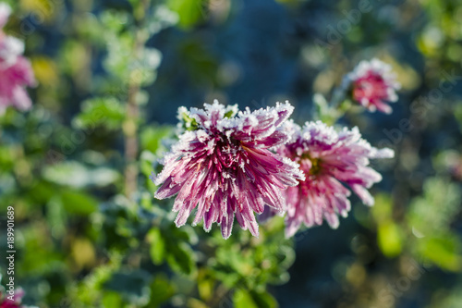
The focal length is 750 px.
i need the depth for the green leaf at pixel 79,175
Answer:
38.0 centimetres
